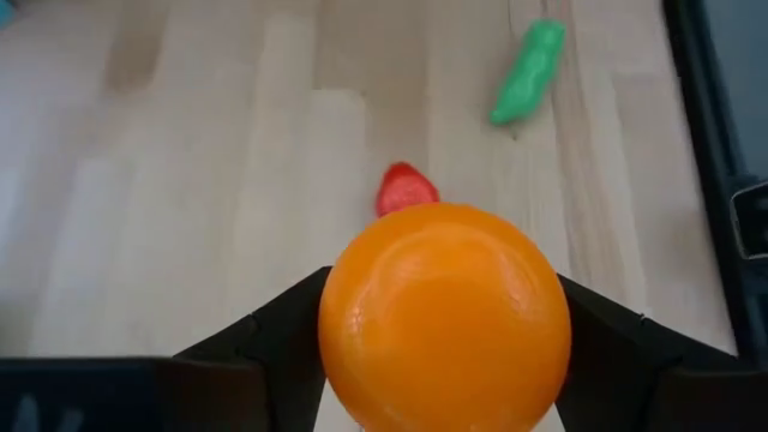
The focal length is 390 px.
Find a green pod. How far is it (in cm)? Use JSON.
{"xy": [534, 70], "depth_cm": 27.1}
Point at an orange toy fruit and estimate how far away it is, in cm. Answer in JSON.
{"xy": [447, 323], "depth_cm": 6.6}
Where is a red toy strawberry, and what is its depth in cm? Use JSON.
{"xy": [406, 190], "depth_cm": 23.7}
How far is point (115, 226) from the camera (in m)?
0.29
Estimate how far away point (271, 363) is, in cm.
6.3
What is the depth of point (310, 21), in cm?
33.3
